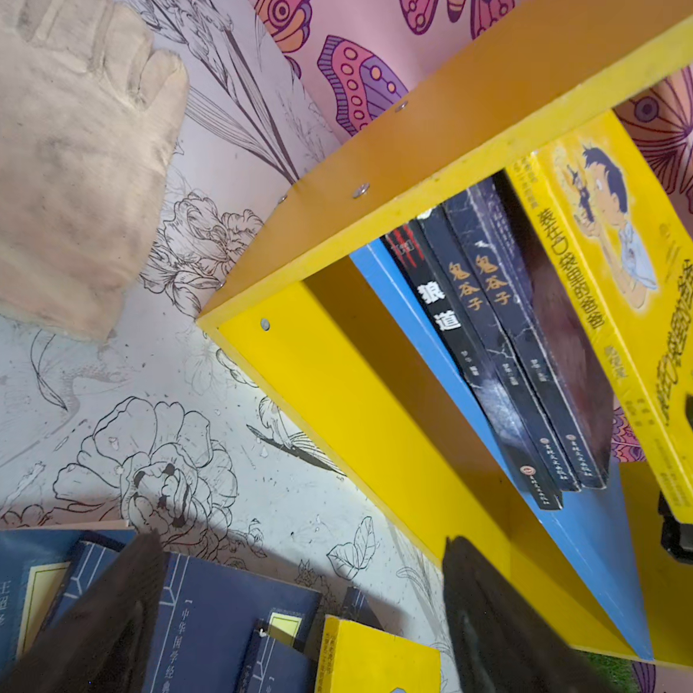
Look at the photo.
Could you work out how far sideways the hand must move to line up with the beige glove at (2, 150)? Use a full sentence.
I need to move sideways to line up with the beige glove at (2, 150), and the move is 15.7 centimetres to the left.
Quick one: lateral offset from the jaws to the dark book at (407, 243)? Use a full sentence.
In the left-right direction, the dark book at (407, 243) is displaced from the claw by 5.4 centimetres to the right.
left/right distance from the fingertips to the yellow book at (671, 342)
Use a full sentence.
To line the gripper up with the yellow book at (671, 342), it needs to move 20.6 centimetres to the right.
What is the depth value of the yellow book at (671, 342)? Use a full sentence.
From the look of it, the yellow book at (671, 342) is 21.8 centimetres from the camera.
